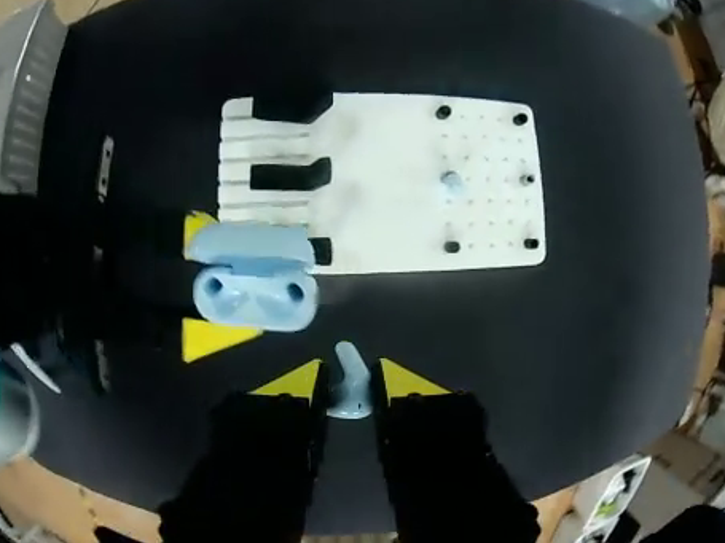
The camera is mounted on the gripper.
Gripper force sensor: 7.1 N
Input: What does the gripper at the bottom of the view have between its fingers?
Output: A pale blue earbud
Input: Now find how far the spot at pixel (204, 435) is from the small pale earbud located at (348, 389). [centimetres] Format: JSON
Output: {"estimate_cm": 28.6}
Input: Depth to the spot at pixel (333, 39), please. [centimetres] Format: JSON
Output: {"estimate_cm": 26.4}
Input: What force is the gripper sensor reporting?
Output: 7.1 N
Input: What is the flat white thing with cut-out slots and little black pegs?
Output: It is a white board or plate with slots on one side and black pegs on the other.
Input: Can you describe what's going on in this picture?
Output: Two grippers with yellow parts work over a dark surface, one with a pale blue earbud and the other with an open earbud case, beside a white pegged board.
